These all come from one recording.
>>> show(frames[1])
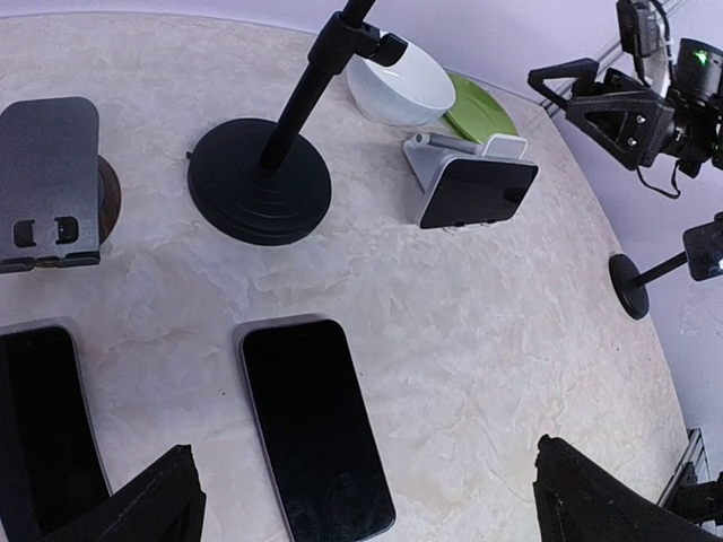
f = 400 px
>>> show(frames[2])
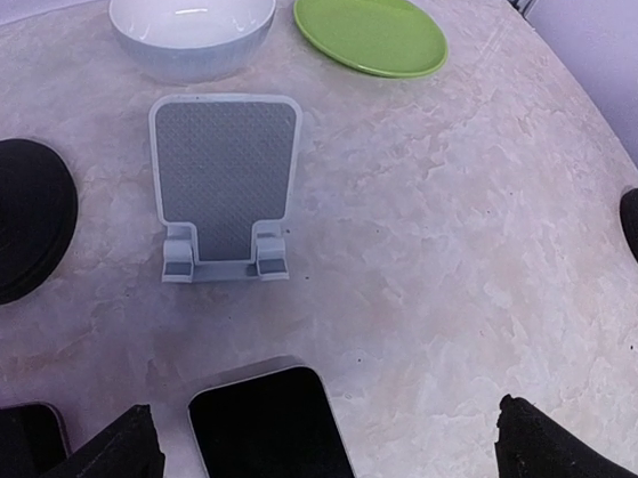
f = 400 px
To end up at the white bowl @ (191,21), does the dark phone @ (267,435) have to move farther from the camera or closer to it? farther
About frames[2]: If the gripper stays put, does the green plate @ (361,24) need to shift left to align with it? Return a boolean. True
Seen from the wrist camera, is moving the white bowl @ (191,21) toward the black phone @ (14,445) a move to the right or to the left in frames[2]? left
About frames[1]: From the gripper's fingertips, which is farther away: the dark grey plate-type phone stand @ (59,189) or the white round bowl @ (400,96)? white round bowl
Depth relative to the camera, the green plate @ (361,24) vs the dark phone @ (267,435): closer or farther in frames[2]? farther
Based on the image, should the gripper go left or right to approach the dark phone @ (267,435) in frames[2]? left
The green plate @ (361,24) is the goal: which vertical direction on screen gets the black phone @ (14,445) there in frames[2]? up
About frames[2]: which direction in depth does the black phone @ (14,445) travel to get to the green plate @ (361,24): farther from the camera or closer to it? farther
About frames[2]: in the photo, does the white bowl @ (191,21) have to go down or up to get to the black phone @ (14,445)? down
